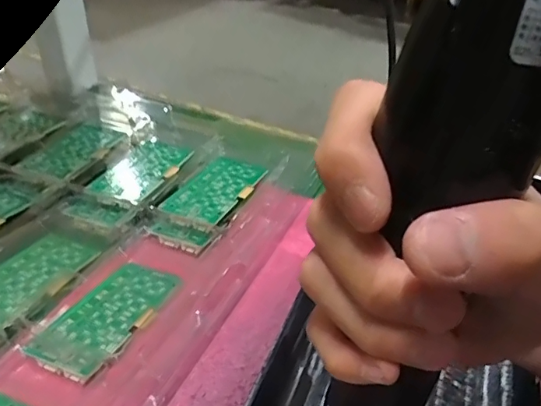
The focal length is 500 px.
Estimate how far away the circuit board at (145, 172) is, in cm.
41.9
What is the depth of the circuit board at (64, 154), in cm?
43.5
